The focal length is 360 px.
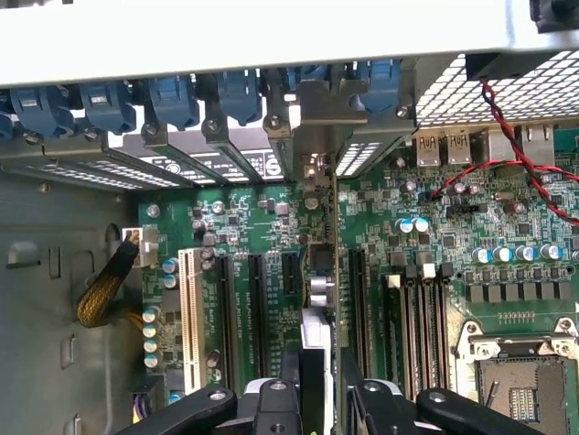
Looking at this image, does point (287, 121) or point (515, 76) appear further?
point (287, 121)

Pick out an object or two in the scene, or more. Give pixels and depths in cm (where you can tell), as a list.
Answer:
- gpu [333, 272]
- processor socket [513, 381]: 21.5 cm

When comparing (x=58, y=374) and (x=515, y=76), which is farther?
(x=58, y=374)

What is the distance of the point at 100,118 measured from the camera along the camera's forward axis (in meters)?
0.11

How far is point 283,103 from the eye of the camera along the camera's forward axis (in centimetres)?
11.7

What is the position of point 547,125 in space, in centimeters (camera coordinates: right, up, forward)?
(13.8, 4.9, 19.1)

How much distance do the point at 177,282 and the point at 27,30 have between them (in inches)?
6.57

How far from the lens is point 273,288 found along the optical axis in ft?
0.74

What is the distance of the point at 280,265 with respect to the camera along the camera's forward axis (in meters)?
0.23

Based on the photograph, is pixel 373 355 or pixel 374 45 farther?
pixel 373 355

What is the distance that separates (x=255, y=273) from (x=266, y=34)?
162 mm

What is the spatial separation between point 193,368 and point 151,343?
0.101ft

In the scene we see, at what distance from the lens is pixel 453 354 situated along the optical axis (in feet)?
0.72

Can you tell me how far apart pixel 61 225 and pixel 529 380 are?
274 mm

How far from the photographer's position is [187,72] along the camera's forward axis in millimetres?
78

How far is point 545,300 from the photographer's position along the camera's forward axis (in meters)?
0.22

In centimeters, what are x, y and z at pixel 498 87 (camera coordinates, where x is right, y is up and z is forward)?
(8.1, 5.1, 14.0)

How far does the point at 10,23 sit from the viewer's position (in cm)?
7.6
